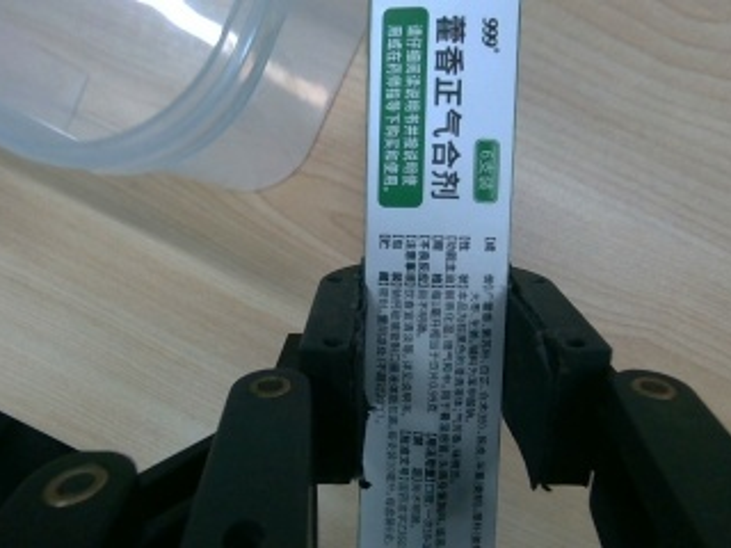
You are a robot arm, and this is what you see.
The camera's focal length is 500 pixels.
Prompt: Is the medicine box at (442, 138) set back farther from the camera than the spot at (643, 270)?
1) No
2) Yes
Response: 1

